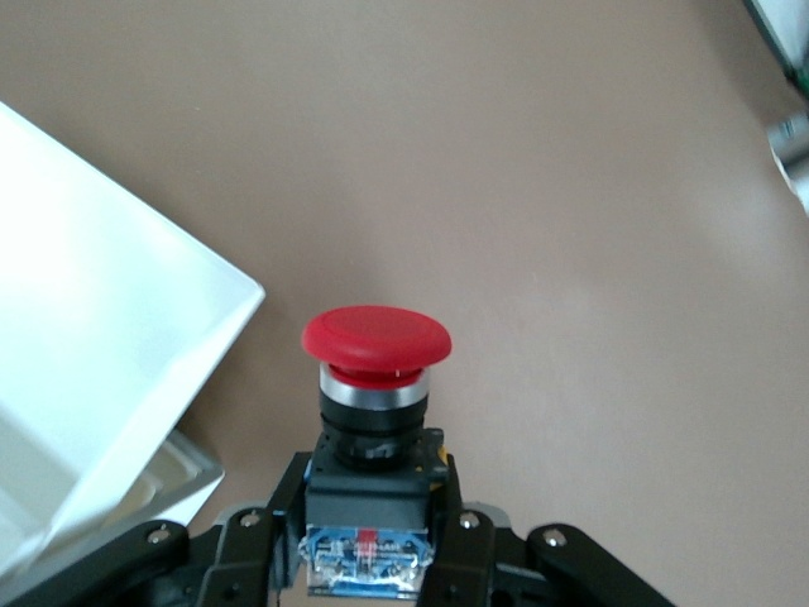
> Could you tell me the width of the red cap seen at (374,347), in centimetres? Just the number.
3.9
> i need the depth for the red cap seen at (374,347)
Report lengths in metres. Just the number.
0.123
